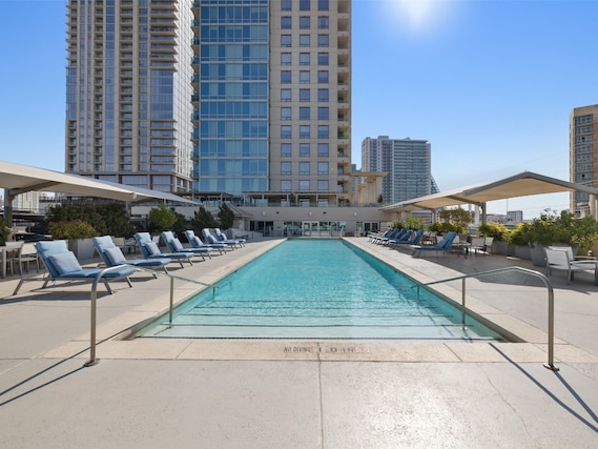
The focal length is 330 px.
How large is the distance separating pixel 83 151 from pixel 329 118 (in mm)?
63099

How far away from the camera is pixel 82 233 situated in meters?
10.5

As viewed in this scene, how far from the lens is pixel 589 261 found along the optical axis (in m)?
7.96

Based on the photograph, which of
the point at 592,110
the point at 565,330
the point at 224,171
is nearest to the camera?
the point at 565,330

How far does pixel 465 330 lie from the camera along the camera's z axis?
4.48 m

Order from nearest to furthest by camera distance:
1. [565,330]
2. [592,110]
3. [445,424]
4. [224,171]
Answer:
[445,424] → [565,330] → [224,171] → [592,110]

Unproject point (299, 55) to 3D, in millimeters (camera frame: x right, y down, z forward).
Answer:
(53, -22199, 43037)

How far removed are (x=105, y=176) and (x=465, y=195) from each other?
80351 mm

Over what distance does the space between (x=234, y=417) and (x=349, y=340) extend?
2.29 m

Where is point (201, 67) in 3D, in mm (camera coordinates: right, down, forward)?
(-12372, -19917, 42237)

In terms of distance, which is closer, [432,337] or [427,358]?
[427,358]

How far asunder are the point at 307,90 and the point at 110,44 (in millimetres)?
57311

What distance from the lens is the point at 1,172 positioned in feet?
24.0

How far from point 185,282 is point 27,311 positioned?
267 cm

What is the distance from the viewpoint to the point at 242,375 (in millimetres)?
2847

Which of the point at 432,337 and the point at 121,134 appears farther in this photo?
the point at 121,134

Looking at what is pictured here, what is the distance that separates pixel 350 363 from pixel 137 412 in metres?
1.78

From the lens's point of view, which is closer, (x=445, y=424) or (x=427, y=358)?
(x=445, y=424)

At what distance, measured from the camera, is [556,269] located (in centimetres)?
785

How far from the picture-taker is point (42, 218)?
3500cm

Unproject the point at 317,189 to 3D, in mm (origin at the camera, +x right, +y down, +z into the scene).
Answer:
(2563, -4599, 43432)

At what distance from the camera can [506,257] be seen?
1220 cm

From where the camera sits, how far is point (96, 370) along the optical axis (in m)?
2.97
